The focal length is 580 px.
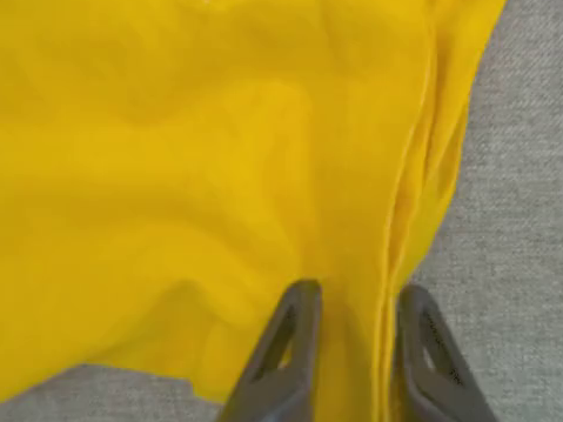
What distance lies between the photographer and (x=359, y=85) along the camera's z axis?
0.357ft

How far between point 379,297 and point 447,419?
0.031m

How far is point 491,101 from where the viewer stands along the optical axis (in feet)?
0.372

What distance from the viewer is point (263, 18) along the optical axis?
0.111 m

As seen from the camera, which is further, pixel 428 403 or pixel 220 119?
pixel 220 119

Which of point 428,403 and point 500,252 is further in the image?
point 500,252

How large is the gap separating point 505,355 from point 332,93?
0.211 ft

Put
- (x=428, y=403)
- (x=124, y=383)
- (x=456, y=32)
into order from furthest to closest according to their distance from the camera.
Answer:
(x=124, y=383) > (x=456, y=32) > (x=428, y=403)

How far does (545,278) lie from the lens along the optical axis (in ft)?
0.366

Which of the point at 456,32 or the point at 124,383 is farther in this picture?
the point at 124,383

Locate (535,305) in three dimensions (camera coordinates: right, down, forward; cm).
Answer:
(5.2, 1.9, 11.3)

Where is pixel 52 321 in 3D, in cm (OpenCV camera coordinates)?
(-4.7, 2.3, 12.4)

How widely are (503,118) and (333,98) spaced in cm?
3.4

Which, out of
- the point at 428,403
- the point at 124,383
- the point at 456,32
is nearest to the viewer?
the point at 428,403

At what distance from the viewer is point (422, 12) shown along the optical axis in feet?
0.350

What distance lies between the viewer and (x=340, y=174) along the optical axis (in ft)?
0.355

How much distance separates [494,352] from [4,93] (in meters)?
0.115

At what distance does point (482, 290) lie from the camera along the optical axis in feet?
0.376

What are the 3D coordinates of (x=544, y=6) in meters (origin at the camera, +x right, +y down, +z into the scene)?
(0.053, -0.041, 0.113)

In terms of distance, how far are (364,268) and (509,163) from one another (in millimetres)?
37

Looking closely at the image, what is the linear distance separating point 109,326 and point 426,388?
0.070m

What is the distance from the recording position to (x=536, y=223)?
111 millimetres

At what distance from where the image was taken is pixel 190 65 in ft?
0.383
